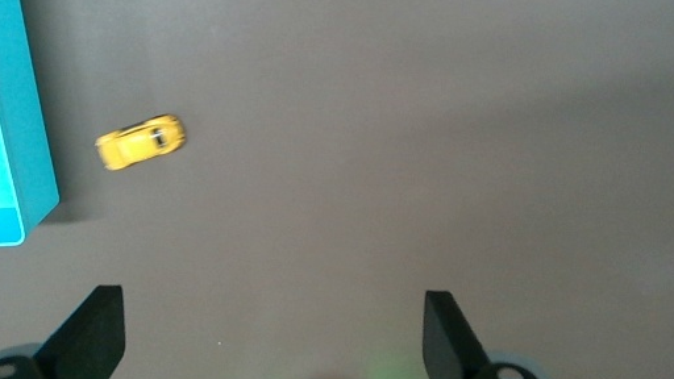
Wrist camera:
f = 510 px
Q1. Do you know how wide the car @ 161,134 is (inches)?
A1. About 1.8 in.

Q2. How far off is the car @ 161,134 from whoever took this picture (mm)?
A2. About 637 mm.

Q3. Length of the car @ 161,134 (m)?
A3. About 0.109 m.

